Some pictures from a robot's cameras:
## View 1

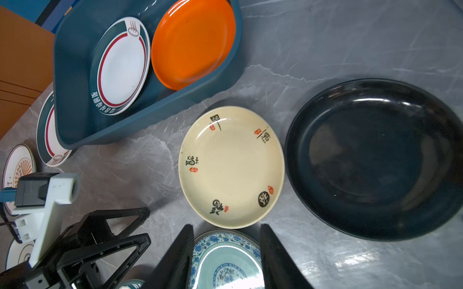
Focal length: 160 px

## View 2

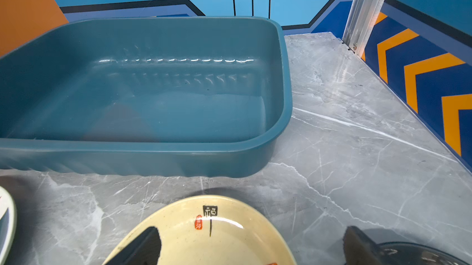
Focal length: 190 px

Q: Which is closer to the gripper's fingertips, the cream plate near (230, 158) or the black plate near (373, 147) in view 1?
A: The cream plate
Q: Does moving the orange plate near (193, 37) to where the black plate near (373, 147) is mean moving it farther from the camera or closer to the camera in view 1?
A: Closer
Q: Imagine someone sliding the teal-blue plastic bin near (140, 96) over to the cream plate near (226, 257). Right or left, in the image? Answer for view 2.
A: Right
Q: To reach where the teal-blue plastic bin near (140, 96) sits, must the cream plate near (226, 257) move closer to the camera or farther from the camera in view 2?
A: Farther
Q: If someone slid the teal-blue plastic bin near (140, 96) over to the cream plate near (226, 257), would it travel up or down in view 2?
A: Down
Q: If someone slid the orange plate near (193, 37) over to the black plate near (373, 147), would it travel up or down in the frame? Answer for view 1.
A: Down
